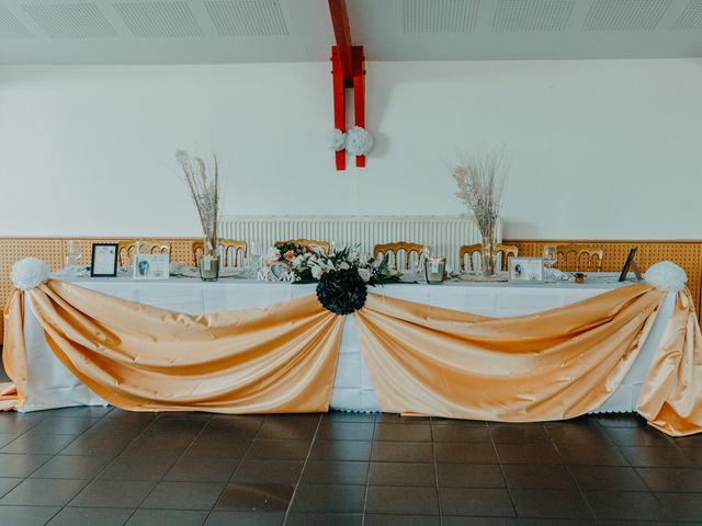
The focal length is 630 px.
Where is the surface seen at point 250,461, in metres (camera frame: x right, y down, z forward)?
(-0.50, 0.99, 3.12)

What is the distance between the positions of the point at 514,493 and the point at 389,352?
1.14 metres

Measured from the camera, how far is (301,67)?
245 inches

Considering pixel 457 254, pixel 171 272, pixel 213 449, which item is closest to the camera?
pixel 213 449

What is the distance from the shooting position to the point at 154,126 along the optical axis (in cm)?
632

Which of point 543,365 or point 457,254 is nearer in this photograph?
point 543,365

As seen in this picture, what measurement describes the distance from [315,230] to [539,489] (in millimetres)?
3823

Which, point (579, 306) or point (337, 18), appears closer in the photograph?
point (579, 306)

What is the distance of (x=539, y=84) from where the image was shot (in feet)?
19.9

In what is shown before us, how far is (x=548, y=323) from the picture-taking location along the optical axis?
142 inches

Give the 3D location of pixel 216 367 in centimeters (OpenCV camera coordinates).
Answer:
(-81, 63, 378)

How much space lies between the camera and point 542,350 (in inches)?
143

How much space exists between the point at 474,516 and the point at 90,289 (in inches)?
103

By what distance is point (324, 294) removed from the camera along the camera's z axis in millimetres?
3674

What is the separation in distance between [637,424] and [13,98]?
20.6 ft

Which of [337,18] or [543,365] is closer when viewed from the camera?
[543,365]

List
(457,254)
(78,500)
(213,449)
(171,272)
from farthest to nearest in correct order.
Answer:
(457,254)
(171,272)
(213,449)
(78,500)

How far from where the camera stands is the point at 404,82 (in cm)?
618

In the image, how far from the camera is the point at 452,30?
5.49 m

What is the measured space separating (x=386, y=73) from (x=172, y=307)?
3.48 metres

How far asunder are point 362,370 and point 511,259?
115cm

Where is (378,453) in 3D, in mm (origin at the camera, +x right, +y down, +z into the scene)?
(143, 972, 3209)

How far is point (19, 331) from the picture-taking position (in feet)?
12.5
